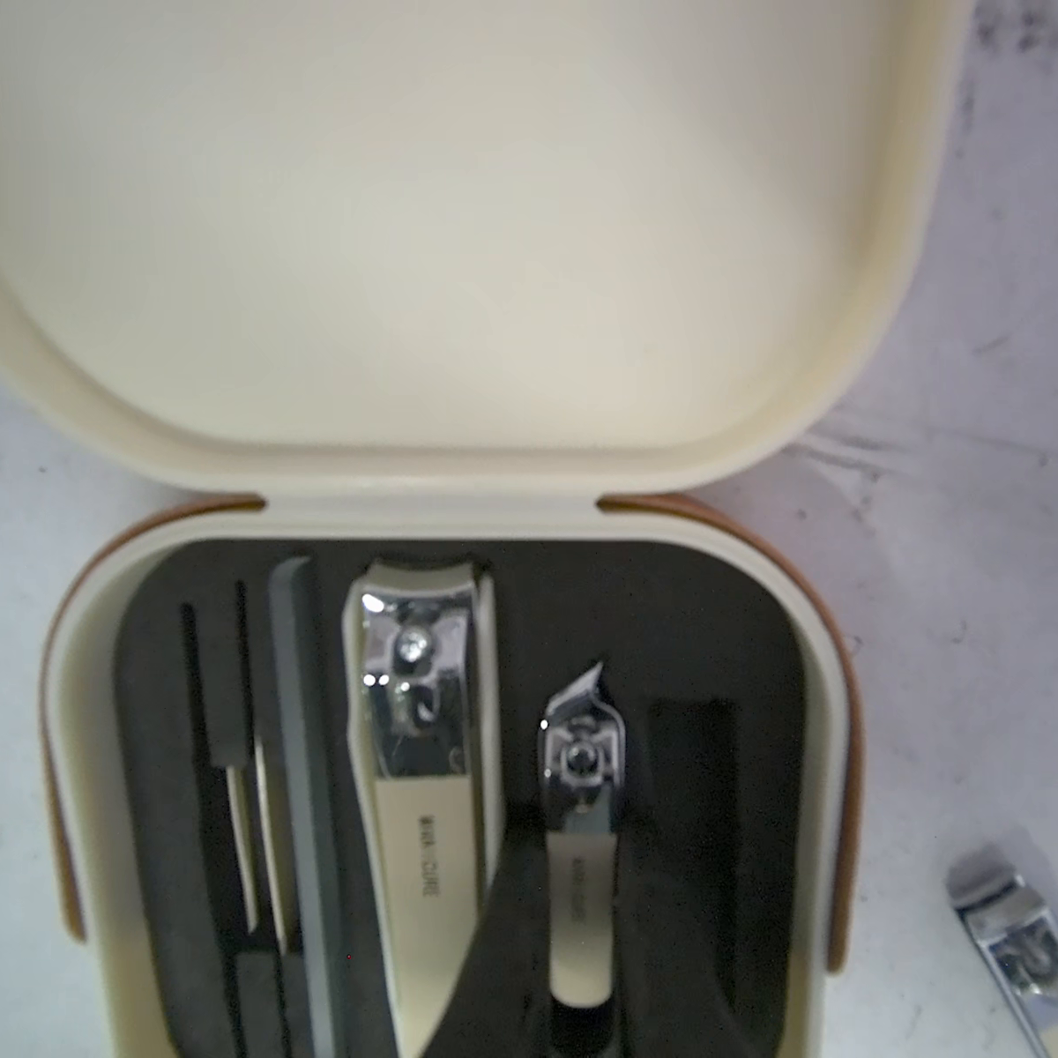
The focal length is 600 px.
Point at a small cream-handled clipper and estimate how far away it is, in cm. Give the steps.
Pixel: (420, 614)
Edge pixels: (361, 811), (497, 805)
Apparent size = √((497 - 361)² + (811 - 805)²) = 136 px
Physical size ≈ 1.9 cm
Distance from the camera = focal length · physical size / apparent size = 600 · 1.9 / 136 = 8.4 cm
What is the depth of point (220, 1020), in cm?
9.5
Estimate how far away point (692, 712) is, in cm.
8.3
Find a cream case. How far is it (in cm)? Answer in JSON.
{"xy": [460, 270], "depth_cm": 6.4}
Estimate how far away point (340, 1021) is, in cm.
9.2
